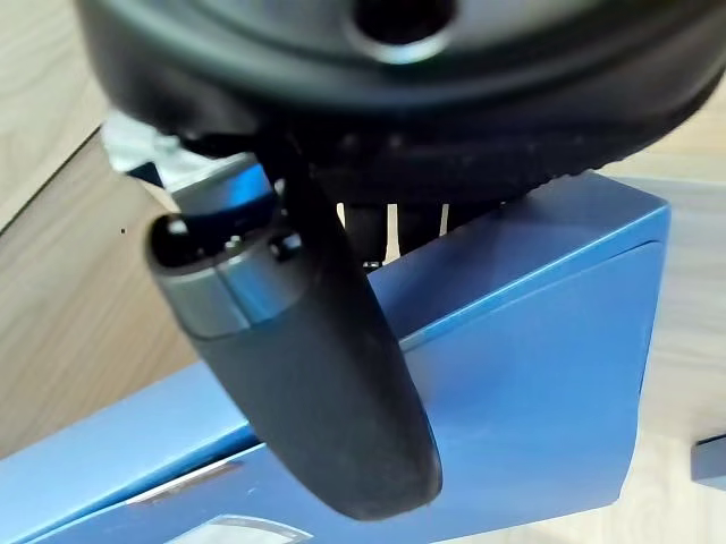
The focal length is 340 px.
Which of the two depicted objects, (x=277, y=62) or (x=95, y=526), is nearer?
(x=277, y=62)

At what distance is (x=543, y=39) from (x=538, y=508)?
21.8cm

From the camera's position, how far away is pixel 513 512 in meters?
0.175

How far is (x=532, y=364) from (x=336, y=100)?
0.312 ft

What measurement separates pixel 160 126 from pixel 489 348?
0.090 metres

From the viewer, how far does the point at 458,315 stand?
0.282ft

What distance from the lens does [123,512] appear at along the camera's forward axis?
9.9 centimetres

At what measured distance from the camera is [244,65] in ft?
0.146

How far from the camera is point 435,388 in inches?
3.99

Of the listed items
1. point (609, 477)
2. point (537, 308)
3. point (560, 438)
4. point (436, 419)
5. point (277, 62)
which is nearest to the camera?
point (277, 62)

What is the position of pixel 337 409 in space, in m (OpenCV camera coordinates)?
(-0.006, 0.024, 0.062)

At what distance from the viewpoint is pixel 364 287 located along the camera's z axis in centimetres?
6.3

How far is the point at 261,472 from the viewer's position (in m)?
0.102

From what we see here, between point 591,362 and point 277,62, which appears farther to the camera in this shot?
point 591,362

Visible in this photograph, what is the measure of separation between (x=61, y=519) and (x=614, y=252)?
0.170 meters

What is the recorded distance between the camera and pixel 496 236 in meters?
0.096

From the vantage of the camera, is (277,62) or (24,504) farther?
(24,504)

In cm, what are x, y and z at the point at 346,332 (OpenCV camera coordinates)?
(-0.4, 1.0, 5.9)

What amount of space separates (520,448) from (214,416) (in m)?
0.116

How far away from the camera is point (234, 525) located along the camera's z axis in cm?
11.9

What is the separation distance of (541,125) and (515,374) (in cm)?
7.9

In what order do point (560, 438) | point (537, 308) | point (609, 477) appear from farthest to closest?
point (609, 477)
point (560, 438)
point (537, 308)

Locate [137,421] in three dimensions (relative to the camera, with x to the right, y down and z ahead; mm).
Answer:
(-73, 45, 106)
